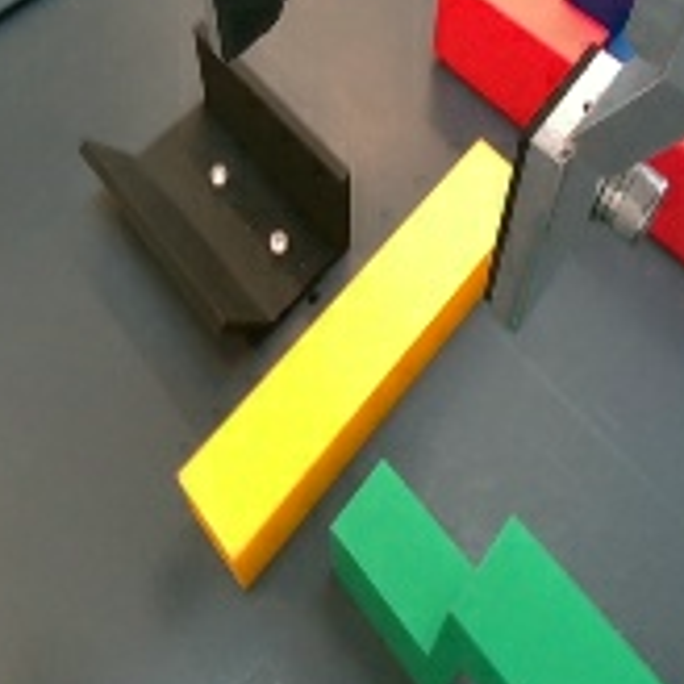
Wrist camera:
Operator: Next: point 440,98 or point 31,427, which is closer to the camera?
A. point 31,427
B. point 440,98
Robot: A. point 31,427
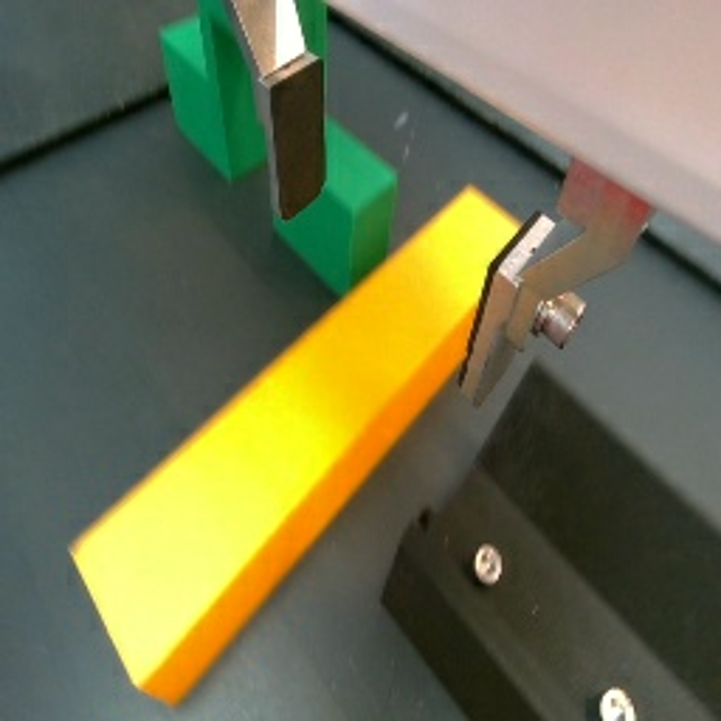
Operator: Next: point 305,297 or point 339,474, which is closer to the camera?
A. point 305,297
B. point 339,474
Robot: B. point 339,474
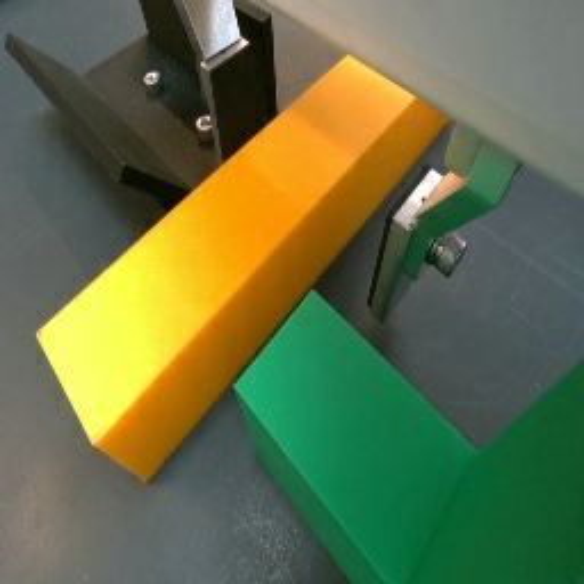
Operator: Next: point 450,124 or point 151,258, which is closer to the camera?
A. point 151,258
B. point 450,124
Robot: A. point 151,258
